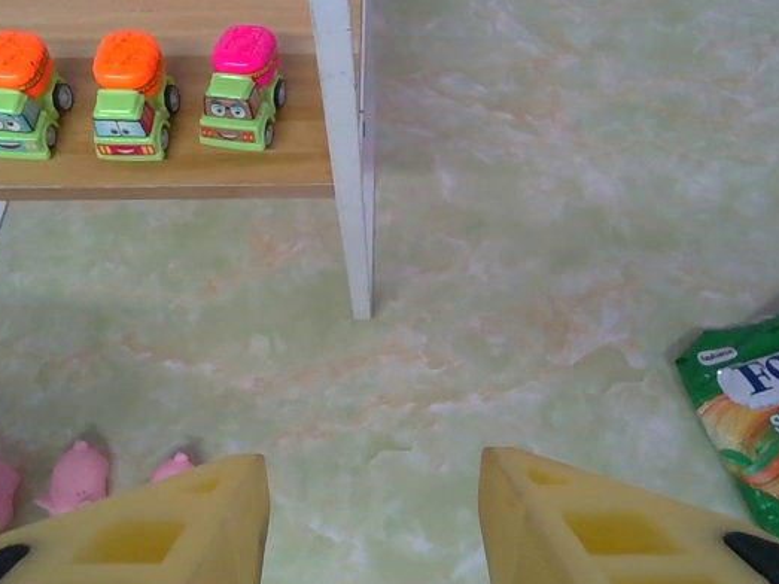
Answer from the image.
Query: Were the pink pig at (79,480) dragged directly toward the gripper, would it drift left or right in this view? Return JSON.
Result: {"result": "right"}
Query: For someone facing the lens head-on, which arm, right or left, could reach the pink pig without crossing their body? Return JSON.
Result: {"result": "right"}
